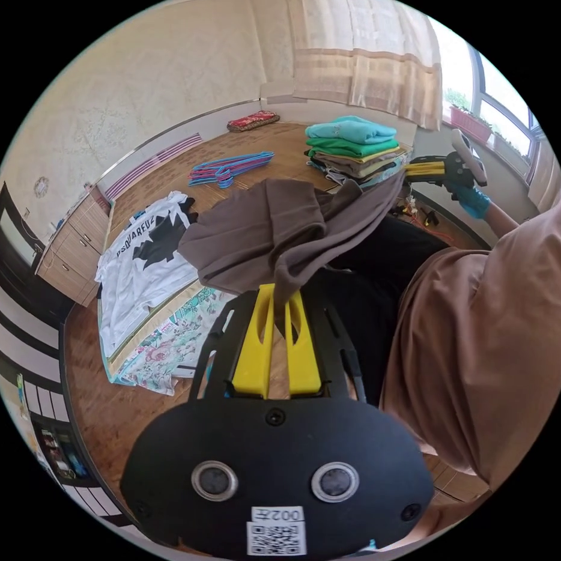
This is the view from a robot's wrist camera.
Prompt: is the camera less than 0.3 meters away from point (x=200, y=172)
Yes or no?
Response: no

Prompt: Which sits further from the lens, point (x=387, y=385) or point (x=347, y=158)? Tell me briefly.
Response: That would be point (x=347, y=158).

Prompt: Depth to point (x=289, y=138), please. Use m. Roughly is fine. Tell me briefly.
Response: Somewhere near 1.08 meters.

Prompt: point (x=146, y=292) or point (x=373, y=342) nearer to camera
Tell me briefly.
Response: point (x=373, y=342)

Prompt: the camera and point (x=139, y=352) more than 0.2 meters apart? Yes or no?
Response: yes

